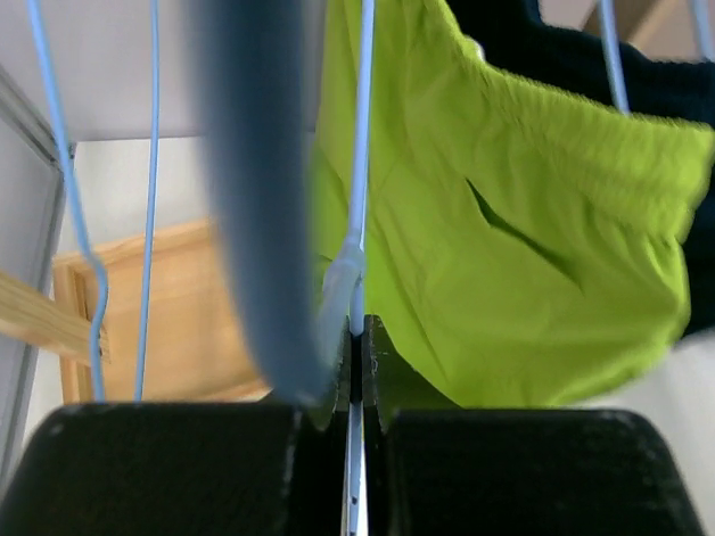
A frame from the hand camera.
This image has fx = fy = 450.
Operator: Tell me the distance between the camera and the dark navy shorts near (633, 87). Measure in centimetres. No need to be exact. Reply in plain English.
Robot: Roughly 21 centimetres.
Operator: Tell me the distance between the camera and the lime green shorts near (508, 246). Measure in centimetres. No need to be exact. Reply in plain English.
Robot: Roughly 30 centimetres.
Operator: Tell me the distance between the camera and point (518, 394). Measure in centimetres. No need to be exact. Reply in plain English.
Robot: Roughly 33 centimetres.
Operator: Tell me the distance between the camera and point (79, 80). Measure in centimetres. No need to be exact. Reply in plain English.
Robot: Roughly 58 centimetres.
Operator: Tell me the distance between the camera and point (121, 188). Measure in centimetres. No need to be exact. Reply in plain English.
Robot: Roughly 65 centimetres.
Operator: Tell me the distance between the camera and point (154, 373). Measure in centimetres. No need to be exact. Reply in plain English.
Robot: Roughly 53 centimetres.
